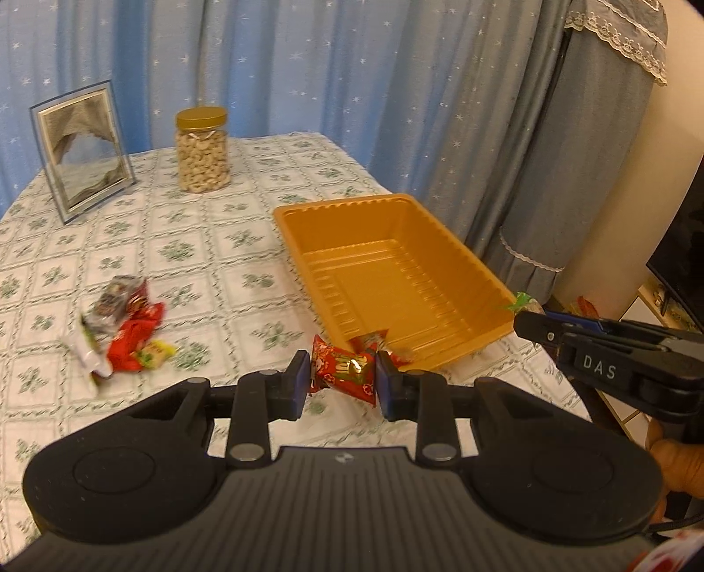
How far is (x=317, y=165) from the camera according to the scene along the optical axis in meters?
0.668

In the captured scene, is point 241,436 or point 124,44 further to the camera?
point 124,44

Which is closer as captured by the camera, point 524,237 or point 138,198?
point 138,198

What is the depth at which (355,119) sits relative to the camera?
95.8 cm

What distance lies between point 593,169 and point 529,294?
2.128 feet

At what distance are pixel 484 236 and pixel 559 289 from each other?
53.8cm

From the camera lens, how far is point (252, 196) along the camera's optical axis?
0.540m

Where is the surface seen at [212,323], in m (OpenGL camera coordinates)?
(-0.144, -0.049, -0.342)

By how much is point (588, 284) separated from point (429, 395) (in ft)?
5.559

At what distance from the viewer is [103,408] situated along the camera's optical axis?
23.8 cm

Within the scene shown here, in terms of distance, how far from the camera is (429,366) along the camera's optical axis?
264 millimetres

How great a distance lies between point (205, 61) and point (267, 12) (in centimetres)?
20.6

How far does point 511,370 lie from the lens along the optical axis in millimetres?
342

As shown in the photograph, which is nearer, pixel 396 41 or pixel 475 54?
pixel 396 41

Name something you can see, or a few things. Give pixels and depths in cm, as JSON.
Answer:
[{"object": "orange tray", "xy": [282, 216], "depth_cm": 40.0}, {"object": "red snack packet", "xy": [346, 371], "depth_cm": 14.4}]

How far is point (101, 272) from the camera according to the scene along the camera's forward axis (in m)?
0.364

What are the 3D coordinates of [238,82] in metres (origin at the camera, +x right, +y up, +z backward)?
(-0.277, 0.521, -0.729)

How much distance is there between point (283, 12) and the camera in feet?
2.003
